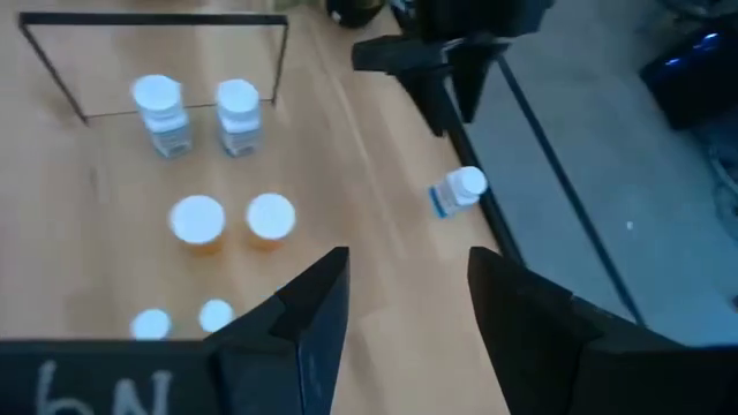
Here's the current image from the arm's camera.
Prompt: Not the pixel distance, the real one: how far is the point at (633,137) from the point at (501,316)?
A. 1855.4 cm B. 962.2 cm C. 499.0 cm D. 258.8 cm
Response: D

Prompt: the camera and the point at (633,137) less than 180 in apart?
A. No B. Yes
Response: B

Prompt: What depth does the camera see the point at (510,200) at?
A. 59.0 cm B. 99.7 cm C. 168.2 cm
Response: C

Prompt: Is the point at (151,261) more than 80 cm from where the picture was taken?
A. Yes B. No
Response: B

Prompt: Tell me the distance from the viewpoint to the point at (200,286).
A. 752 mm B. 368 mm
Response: B

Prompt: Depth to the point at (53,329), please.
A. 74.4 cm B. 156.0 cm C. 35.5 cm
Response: C

